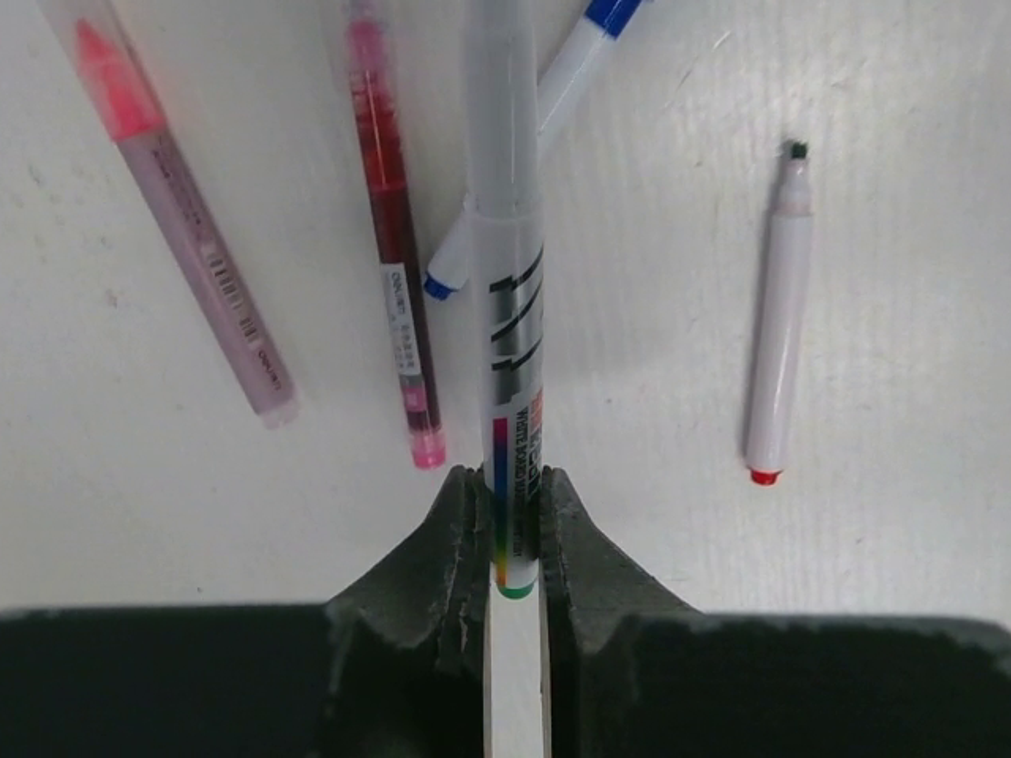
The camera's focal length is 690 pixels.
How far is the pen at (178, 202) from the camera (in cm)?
16.6
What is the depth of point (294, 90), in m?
0.160
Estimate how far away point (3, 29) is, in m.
0.162
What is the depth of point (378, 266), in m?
0.176
